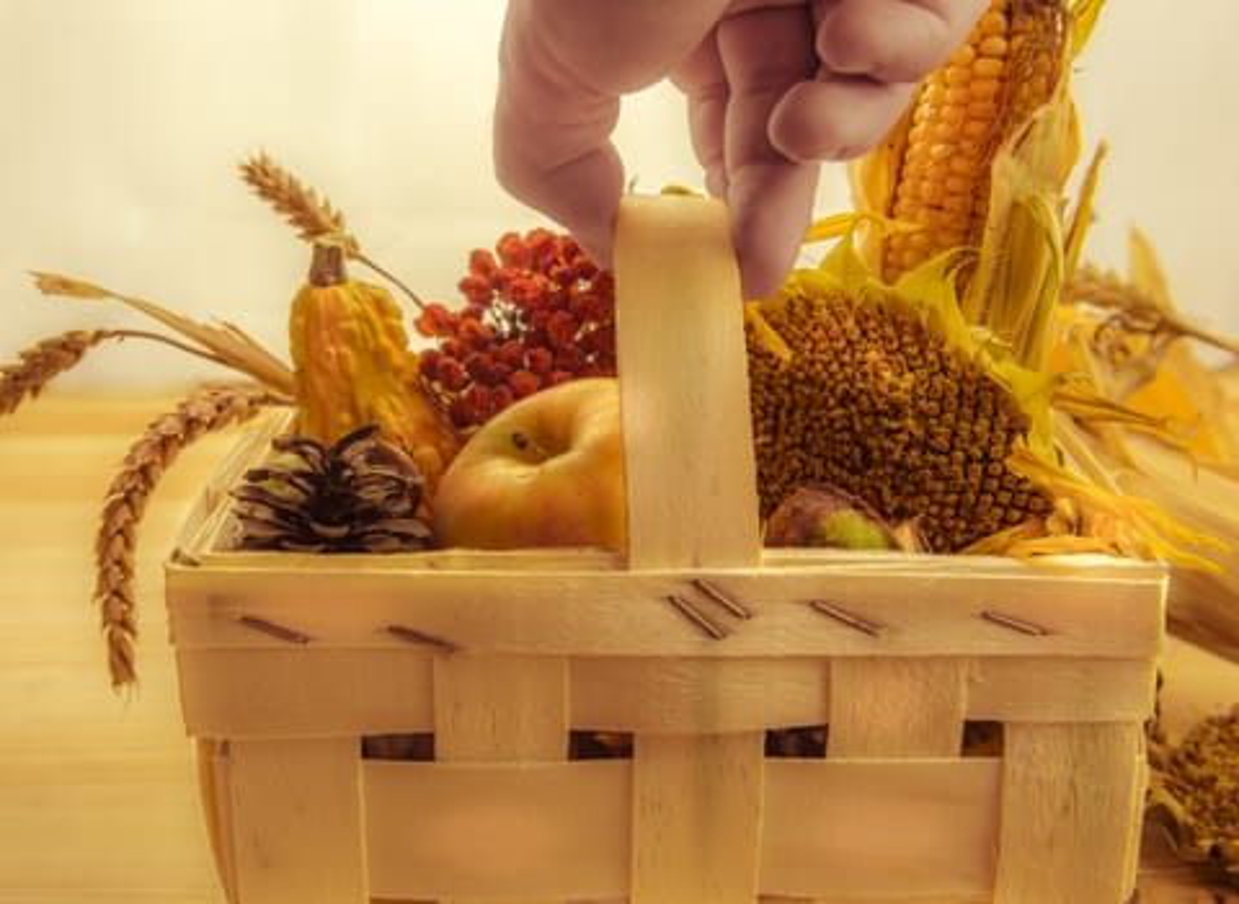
The basket handle measures 2.7 centimetres across.
At its longest, the pine cone measures roughly 4.3 centimetres.
The true length of the basket slat near 659,631, not its pixel size, is 21.1 centimetres.
Width-wise, the basket slat near 659,631 comes in at 1.9 centimetres.
The depth of the basket handle is 45.7 centimetres.
